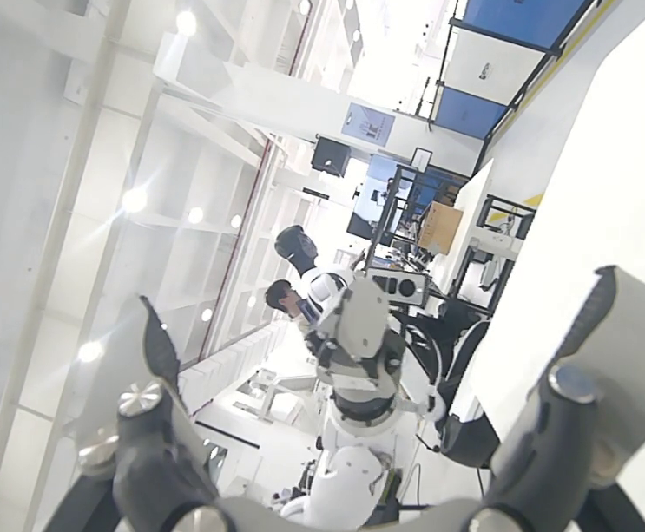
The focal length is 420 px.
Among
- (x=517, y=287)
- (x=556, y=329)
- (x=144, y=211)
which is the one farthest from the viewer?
(x=144, y=211)

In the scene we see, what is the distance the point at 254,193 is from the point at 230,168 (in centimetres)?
57.2

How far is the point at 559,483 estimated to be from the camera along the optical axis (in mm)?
60

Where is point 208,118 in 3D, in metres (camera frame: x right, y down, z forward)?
(-1.164, -1.596, 4.403)

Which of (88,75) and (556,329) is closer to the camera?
(556,329)

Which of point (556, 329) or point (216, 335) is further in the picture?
point (216, 335)

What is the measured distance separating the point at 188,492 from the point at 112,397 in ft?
0.111

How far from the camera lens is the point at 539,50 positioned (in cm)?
337.4

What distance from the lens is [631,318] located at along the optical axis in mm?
74

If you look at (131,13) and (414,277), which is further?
(131,13)

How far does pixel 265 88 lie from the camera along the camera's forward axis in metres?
3.971

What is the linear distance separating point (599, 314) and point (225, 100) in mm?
4325

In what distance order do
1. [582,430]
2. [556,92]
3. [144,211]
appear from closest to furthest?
1. [582,430]
2. [556,92]
3. [144,211]

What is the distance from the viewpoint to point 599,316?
76mm

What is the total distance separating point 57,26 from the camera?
301.0 cm

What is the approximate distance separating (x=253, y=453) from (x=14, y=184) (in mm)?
3931

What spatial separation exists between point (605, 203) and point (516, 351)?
23.2 cm

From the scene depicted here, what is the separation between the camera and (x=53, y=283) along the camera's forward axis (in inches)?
131.53

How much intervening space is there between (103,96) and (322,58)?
3.149 m

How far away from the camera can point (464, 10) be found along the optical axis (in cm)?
344.4

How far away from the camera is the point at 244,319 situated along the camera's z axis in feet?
19.295

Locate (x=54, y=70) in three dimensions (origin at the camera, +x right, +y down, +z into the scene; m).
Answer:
(-1.931, -1.433, 3.107)

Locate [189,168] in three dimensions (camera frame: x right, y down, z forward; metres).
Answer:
(-1.349, -1.035, 4.346)
